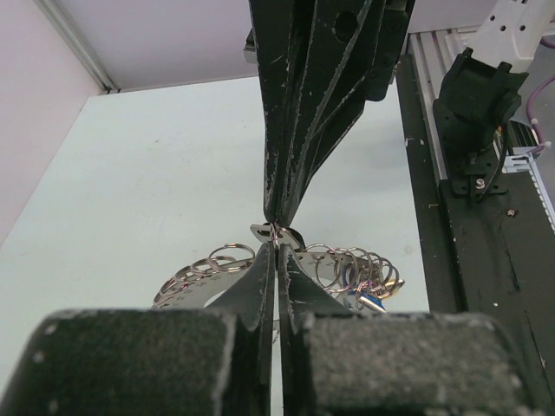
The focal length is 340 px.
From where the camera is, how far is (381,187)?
0.51 metres

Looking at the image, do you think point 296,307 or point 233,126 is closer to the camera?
point 296,307

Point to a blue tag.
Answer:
(374, 301)

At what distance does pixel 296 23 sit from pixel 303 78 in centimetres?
2.0

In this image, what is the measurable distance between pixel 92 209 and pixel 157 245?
0.17 metres

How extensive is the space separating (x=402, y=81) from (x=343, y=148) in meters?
0.20

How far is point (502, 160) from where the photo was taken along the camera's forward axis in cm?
43.4

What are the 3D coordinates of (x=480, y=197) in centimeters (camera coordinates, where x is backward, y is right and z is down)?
(-43.8, 26.1, -1.8)

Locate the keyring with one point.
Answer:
(208, 267)

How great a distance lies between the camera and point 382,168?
1.743ft

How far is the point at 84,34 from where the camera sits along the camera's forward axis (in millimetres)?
758

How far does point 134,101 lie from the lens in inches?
30.13

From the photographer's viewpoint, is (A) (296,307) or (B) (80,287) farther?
(B) (80,287)

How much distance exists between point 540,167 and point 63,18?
0.94 meters

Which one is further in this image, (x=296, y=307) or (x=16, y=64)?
(x=16, y=64)

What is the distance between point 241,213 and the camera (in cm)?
53.6

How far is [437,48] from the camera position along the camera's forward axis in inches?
26.02

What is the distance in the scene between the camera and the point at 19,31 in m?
0.65

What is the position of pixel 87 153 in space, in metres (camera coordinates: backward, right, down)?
(-0.694, -0.399, -0.117)
